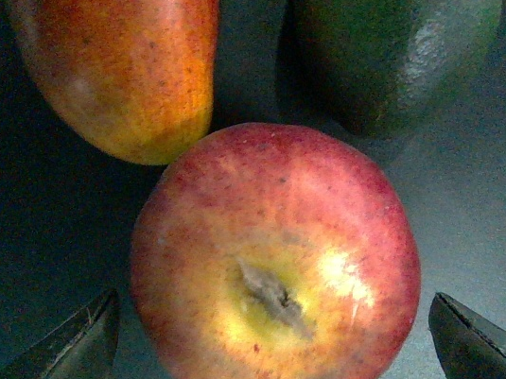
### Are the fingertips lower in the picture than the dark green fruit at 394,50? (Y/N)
Y

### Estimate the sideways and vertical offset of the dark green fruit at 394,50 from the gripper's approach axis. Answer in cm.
3.2 centimetres to the right / 5.9 centimetres up

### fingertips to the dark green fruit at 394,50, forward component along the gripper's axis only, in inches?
1.3 inches

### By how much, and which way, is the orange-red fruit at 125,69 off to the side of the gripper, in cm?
3.9 centimetres to the left

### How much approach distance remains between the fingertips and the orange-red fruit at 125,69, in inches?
1.1 inches

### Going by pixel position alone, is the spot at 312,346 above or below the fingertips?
below

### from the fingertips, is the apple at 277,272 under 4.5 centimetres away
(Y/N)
Y

